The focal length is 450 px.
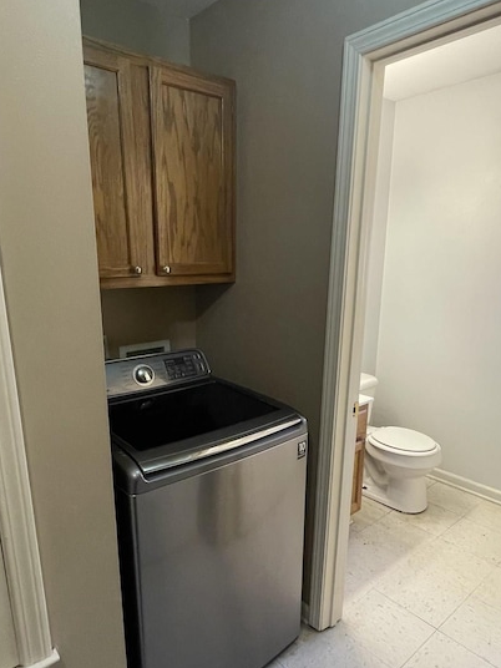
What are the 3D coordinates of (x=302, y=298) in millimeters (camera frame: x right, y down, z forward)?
(186, -121, 1649)

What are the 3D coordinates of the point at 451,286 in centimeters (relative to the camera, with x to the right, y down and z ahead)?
(122, -28, 279)

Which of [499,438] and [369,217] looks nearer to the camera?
[369,217]

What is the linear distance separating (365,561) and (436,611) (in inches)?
15.1

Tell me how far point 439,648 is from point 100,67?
2390mm

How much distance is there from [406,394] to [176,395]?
1.89 m

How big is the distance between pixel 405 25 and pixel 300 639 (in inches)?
83.9

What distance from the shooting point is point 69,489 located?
0.88m

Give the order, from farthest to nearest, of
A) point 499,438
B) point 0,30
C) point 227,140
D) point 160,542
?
point 499,438 → point 227,140 → point 160,542 → point 0,30

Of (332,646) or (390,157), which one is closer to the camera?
(332,646)

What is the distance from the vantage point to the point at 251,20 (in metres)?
1.71

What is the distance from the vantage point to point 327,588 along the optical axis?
1.71 m

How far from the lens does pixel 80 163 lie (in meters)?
0.82

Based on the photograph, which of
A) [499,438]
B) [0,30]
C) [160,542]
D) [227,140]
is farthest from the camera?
[499,438]

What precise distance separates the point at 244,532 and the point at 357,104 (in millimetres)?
1359

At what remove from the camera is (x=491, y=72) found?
2.53m

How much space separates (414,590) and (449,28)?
2122 mm

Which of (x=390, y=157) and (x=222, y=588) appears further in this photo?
(x=390, y=157)

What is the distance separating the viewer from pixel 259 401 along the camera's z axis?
163cm

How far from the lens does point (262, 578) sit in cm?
146

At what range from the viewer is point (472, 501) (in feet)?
8.93

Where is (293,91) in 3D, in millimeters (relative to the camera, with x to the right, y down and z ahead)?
(143, -818, 1600)

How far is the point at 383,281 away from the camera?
3.14 metres
